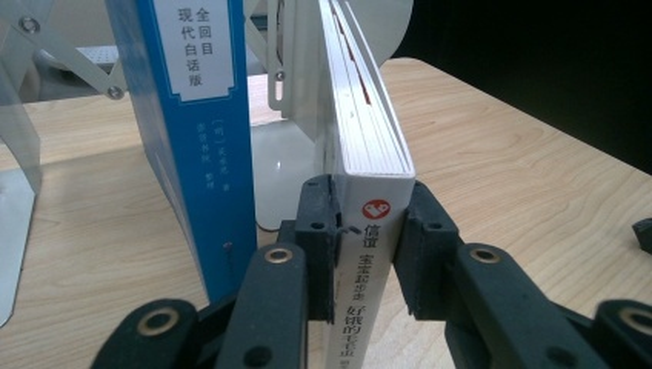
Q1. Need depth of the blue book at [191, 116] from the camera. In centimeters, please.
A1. Depth: 10.9cm.

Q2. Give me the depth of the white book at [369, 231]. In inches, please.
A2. I'd say 3.4in.

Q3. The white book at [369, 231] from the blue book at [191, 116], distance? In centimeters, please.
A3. ~6.9cm

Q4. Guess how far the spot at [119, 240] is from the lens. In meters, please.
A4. Its depth is about 0.207m.

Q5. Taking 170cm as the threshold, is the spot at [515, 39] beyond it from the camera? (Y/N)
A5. N

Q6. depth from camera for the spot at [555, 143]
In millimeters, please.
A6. It's about 363mm away.

